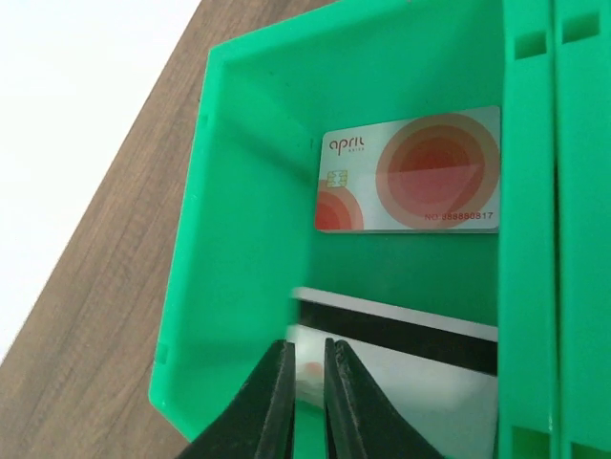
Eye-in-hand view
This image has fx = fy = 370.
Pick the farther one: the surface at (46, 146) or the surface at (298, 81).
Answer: The surface at (46, 146)
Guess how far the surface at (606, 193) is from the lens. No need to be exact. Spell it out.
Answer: Seven centimetres
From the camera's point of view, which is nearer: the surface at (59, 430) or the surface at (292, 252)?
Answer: The surface at (292, 252)
